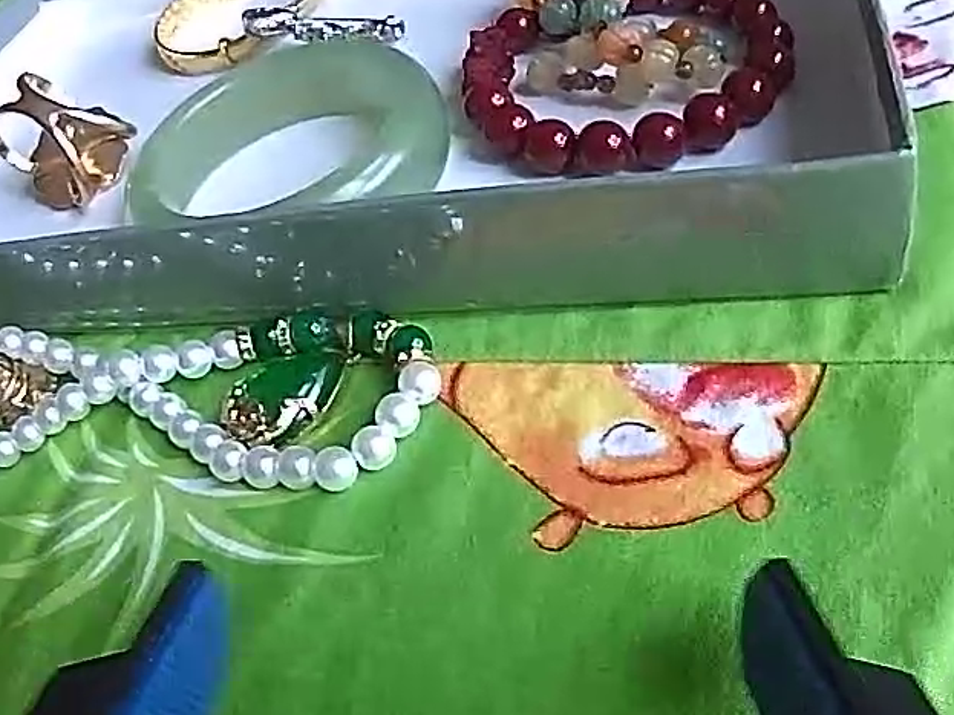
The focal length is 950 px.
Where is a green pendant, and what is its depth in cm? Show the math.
Position in the image: (284, 394)
Endpoints: (228, 433), (340, 358)
Size in the image = √((340 - 228)² + (433 - 358)²) = 135 px
Real size ≈ 2.5 cm
Depth = focal length × real size / size in the image = 950 × 2.5 / 135 = 17.6 cm
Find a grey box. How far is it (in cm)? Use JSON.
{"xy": [810, 222], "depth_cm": 14.8}
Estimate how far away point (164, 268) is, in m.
0.182
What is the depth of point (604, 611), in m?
0.134
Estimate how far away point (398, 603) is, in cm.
14.3
